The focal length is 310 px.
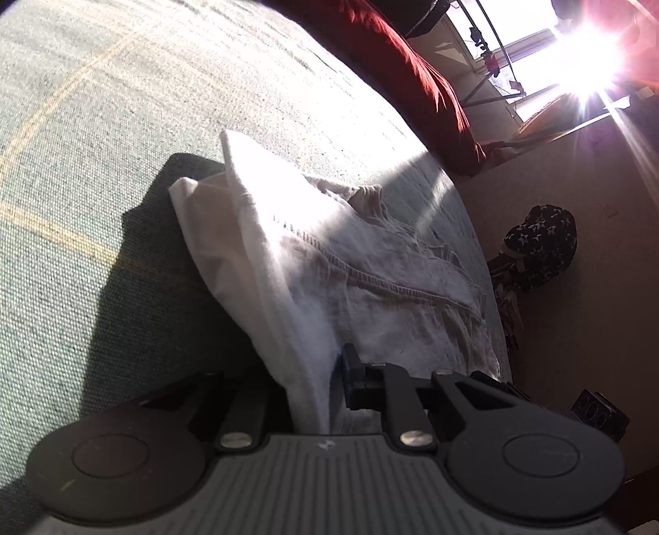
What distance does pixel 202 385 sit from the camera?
8.2 cm

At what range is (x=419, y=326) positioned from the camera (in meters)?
0.24

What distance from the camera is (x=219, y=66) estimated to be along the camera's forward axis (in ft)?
0.60

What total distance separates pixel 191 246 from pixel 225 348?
1.71 inches

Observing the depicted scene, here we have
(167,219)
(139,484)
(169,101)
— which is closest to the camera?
(139,484)

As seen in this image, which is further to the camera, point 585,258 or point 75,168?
point 585,258

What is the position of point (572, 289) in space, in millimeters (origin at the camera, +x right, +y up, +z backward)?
(1330, -57, -1270)

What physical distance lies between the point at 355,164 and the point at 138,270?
0.24 metres

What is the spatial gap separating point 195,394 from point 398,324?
164 mm

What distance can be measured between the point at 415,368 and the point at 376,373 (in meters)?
0.12

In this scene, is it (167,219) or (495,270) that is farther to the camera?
(495,270)

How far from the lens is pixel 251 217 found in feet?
0.36

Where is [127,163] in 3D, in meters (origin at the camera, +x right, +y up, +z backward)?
(-0.088, 0.051, -0.108)

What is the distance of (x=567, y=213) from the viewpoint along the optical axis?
109.1cm

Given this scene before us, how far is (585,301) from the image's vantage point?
1.20 m

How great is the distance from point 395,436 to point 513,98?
2.71 m

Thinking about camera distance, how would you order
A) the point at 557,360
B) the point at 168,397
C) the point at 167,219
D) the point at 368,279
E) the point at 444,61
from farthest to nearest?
the point at 444,61, the point at 557,360, the point at 368,279, the point at 167,219, the point at 168,397

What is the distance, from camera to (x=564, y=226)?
1081mm

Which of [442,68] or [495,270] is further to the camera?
[442,68]

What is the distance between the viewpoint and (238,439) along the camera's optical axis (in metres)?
0.06

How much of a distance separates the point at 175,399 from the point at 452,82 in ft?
10.10

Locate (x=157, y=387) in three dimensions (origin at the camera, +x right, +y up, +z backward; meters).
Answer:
(-0.059, -0.038, -0.091)

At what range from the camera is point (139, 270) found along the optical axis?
3.96 inches
